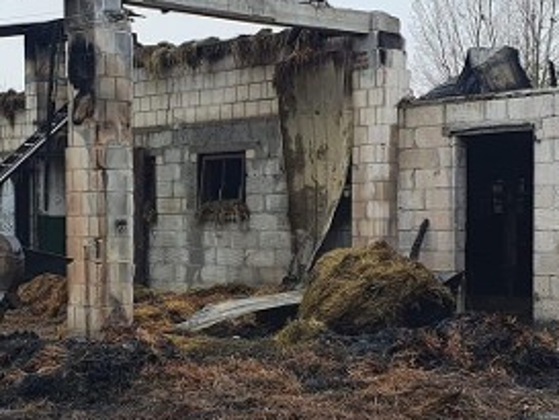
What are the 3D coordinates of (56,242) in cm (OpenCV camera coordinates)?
(-382, 56, 2247)

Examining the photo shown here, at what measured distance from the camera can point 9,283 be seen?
18880mm

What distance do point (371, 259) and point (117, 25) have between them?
448 centimetres

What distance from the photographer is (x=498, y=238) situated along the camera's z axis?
834 inches

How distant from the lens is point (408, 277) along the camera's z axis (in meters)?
17.2

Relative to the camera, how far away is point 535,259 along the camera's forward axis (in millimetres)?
17555

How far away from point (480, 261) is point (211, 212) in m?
4.31

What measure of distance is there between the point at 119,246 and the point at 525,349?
5317mm

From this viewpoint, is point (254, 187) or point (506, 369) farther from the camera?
point (254, 187)

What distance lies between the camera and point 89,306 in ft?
53.7

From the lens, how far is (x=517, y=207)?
69.0ft

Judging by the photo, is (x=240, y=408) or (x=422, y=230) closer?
(x=240, y=408)

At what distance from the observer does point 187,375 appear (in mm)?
12584

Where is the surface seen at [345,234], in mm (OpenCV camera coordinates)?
(964, 369, 19795)

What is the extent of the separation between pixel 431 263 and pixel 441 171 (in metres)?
1.32

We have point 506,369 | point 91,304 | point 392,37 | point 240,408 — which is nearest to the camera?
point 240,408

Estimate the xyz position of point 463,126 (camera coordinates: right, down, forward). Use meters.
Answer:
(2.54, -1.15, 18.63)

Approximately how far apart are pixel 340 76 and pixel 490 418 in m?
9.45

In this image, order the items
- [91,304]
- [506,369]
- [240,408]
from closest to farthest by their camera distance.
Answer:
[240,408], [506,369], [91,304]

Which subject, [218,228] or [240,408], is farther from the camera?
[218,228]

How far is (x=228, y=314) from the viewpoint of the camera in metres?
17.5

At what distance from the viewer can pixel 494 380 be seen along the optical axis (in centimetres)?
1335

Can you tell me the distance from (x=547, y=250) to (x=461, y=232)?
1772 millimetres
